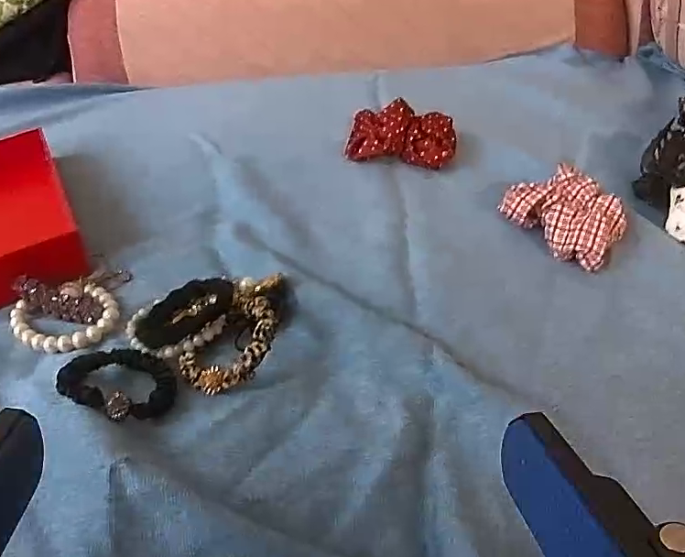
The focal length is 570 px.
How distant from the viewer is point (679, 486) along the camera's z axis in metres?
0.206

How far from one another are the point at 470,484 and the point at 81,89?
69.0 centimetres

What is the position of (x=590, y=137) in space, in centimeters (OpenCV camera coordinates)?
(23.2, -12.6, 47.3)

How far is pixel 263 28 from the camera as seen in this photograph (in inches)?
26.70

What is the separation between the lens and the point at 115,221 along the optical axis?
16.04 inches

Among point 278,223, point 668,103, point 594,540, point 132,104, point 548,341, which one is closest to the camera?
point 594,540

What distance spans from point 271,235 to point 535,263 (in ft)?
0.579

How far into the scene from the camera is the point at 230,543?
19.3 cm

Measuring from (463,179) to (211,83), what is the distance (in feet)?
1.317

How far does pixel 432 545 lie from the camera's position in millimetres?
196

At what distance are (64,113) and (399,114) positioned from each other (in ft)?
1.395

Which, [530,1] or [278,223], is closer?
[278,223]

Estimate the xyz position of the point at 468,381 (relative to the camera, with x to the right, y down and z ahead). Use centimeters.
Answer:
(6.0, 4.9, 26.1)

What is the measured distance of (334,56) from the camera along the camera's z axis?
70.0cm

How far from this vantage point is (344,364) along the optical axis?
0.918ft

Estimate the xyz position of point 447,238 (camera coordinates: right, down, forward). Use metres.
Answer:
(0.070, -0.026, 0.370)

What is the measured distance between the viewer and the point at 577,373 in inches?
10.52

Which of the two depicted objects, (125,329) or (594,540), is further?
(125,329)

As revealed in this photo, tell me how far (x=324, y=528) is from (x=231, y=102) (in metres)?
0.501

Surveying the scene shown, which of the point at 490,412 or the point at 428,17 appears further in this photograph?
the point at 428,17

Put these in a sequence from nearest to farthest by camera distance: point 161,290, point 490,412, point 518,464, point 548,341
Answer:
point 518,464 < point 490,412 < point 548,341 < point 161,290

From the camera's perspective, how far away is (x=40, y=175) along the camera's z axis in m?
0.473
